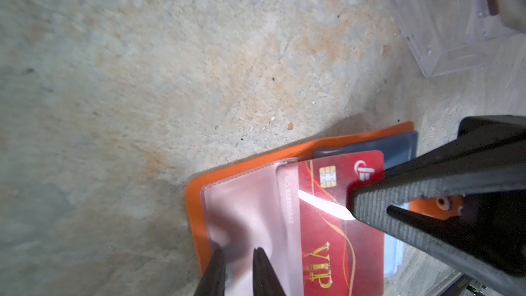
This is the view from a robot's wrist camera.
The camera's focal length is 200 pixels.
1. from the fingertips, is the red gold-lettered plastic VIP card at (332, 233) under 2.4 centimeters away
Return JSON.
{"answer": false}
